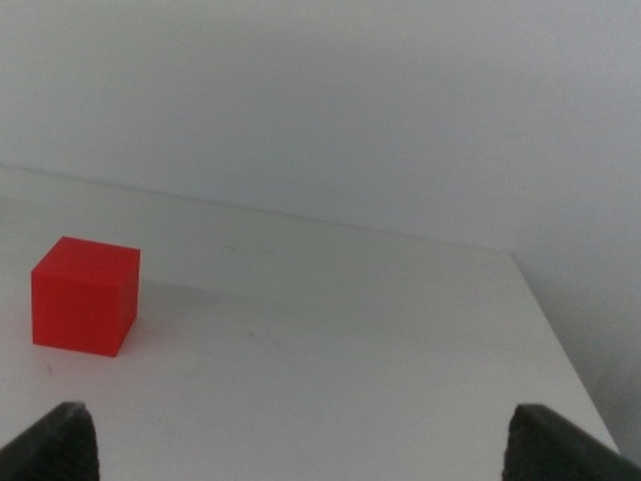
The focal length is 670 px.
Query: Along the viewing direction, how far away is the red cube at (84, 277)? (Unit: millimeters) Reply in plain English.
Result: The depth of the red cube at (84, 277) is 394 mm.
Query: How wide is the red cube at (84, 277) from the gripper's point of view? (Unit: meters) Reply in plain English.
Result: Measured across, the red cube at (84, 277) comes to 0.065 m.
